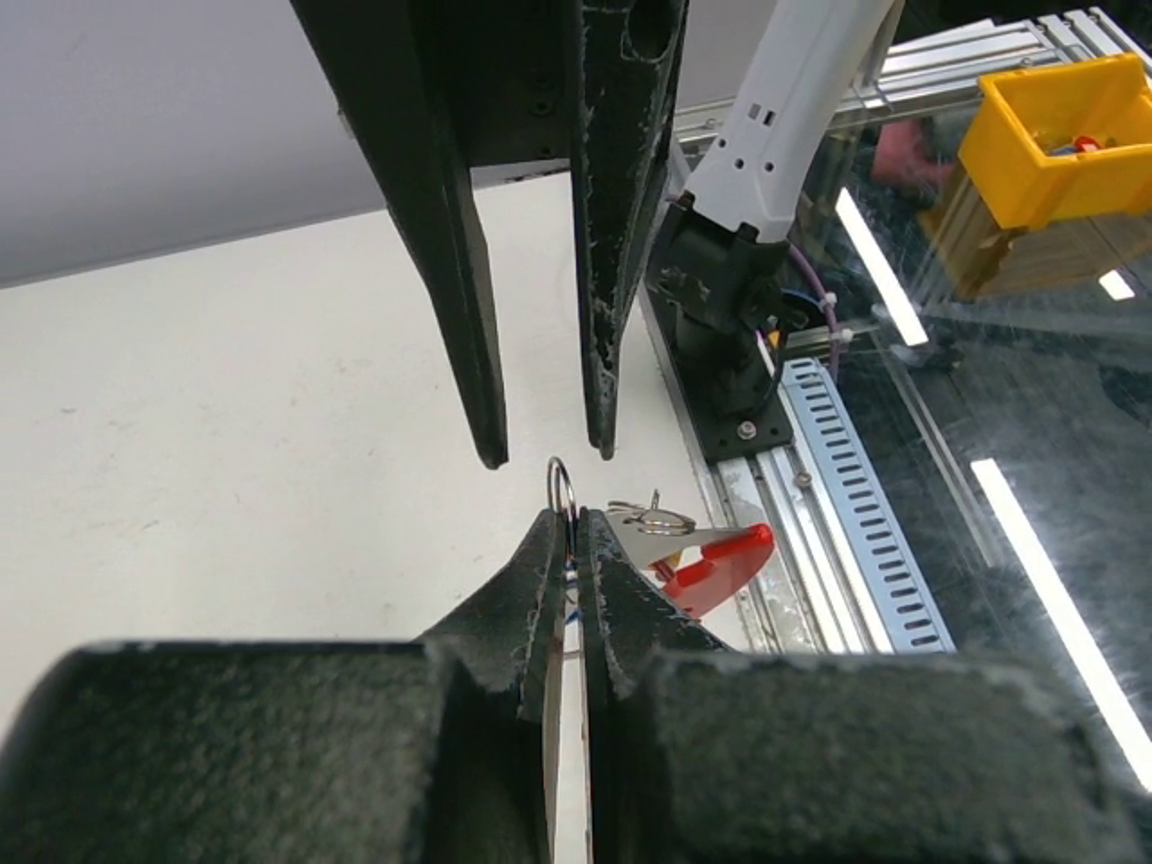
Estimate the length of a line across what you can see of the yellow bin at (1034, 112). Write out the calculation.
True size ≈ 13.1 cm
Opposite edges: (1047, 69), (1069, 217)
Apparent size = √((1069 − 1047)² + (217 − 69)²) = 150 px
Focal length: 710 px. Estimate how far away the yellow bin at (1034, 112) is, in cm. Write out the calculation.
Distance = focal length × true size ÷ apparent size = 710 × 13.1 ÷ 150 = 62.0 cm
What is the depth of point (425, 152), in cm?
12.0
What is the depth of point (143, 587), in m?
0.510
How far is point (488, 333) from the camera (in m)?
0.142
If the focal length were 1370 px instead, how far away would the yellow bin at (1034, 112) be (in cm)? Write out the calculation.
Distance = focal length × true size ÷ apparent size = 1370 × 13.1 ÷ 150 = 119.6 cm
